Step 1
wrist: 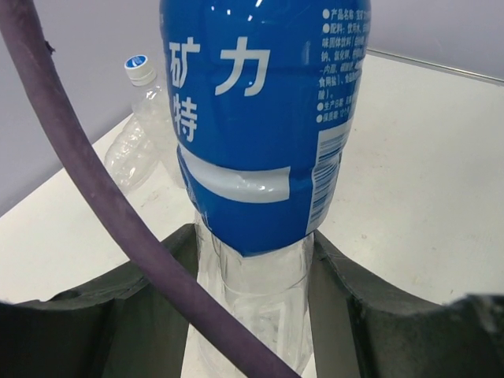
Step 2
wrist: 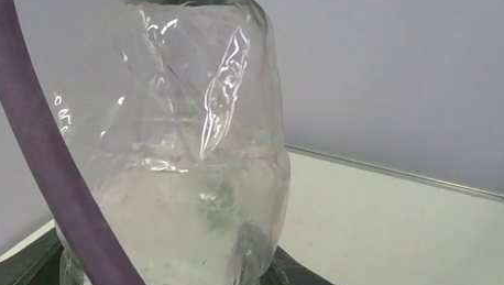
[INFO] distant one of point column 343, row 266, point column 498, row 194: point column 498, row 194
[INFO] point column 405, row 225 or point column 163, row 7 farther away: point column 405, row 225
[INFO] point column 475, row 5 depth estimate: 74.8 centimeters
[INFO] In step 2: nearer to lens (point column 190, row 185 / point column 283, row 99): point column 190, row 185
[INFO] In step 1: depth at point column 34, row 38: 7.0 centimeters
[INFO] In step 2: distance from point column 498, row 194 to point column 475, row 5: 30.3 centimeters
